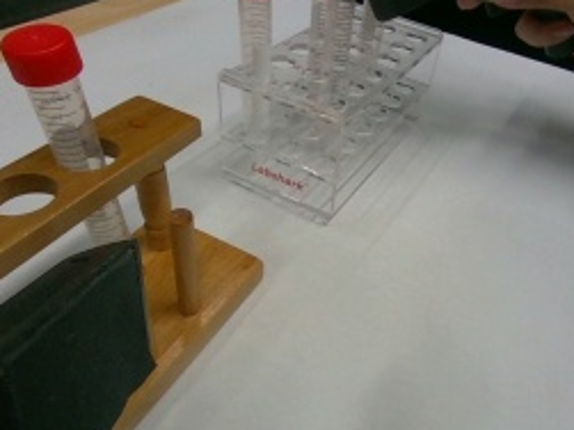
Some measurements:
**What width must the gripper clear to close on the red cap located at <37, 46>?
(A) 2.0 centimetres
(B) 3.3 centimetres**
A

